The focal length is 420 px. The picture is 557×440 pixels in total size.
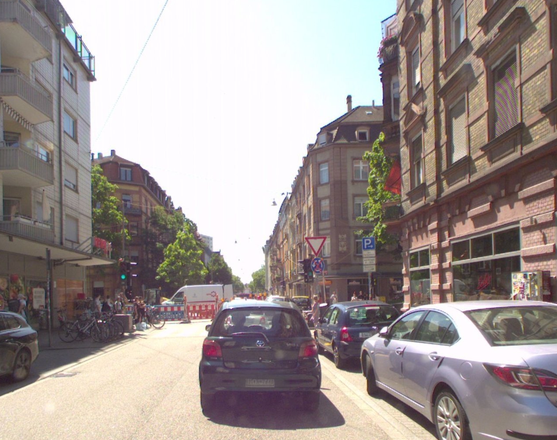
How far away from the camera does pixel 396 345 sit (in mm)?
5368

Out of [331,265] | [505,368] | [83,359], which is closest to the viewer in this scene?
[505,368]

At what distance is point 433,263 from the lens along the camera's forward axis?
50.2ft

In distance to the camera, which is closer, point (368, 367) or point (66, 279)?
point (368, 367)

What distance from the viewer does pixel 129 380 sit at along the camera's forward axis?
295 inches

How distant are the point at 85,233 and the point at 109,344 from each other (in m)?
11.6

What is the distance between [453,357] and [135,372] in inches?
261

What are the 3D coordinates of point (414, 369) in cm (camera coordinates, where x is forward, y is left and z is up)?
(466, -151, -165)

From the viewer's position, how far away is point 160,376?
7845 millimetres

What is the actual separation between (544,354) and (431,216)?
40.6 ft

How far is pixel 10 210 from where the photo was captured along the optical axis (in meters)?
17.9

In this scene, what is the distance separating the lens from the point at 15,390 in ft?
22.6

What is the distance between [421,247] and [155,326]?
44.2 ft

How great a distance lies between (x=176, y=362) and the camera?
9.52 metres

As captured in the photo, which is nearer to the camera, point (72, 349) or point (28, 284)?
point (72, 349)

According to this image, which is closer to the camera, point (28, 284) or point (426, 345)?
point (426, 345)

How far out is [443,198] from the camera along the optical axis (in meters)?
14.7

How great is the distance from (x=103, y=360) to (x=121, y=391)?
14.4ft

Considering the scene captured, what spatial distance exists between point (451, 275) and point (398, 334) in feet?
32.3

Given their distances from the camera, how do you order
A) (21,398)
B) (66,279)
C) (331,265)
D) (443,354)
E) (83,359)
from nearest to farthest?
(443,354) < (21,398) < (83,359) < (66,279) < (331,265)

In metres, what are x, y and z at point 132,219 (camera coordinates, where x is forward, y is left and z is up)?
(51.51, 18.20, 0.02)

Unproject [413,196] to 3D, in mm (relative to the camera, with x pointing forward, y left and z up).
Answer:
(17375, -5161, 790)

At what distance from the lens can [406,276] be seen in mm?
17773
